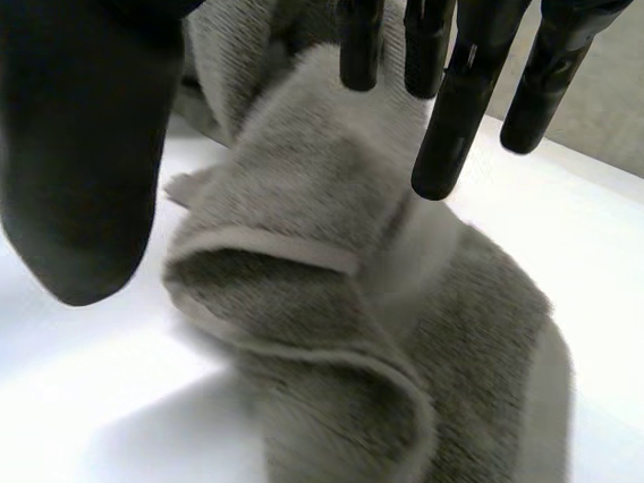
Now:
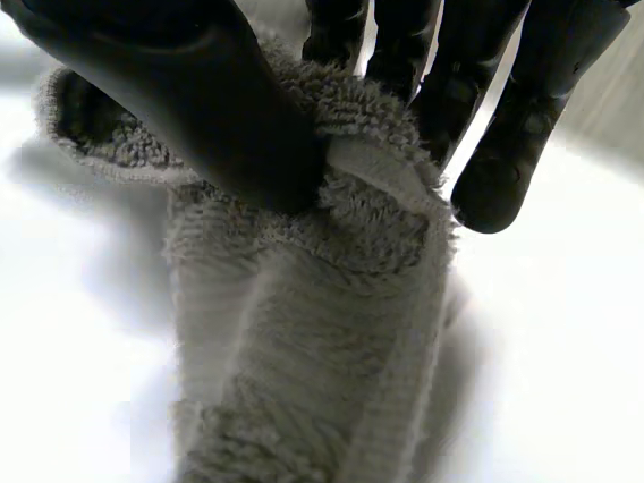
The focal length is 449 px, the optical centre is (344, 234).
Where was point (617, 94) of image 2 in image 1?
[638, 122]
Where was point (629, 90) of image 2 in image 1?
out of view
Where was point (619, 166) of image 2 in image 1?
out of view
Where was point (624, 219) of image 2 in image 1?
out of view
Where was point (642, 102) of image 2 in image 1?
out of view
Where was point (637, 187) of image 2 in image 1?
out of view
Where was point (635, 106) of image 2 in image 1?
out of view
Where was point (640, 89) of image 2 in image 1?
out of view
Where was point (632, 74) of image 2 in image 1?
out of view
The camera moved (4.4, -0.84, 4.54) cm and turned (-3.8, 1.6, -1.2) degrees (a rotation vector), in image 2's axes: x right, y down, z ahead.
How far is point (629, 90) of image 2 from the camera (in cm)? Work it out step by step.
Same point in image 1: out of view, so can't triangulate
Depth by eye ~ 55.7 cm
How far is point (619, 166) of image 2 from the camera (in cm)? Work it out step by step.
Same point in image 1: out of view, so can't triangulate
Depth by eye ~ 58.2 cm
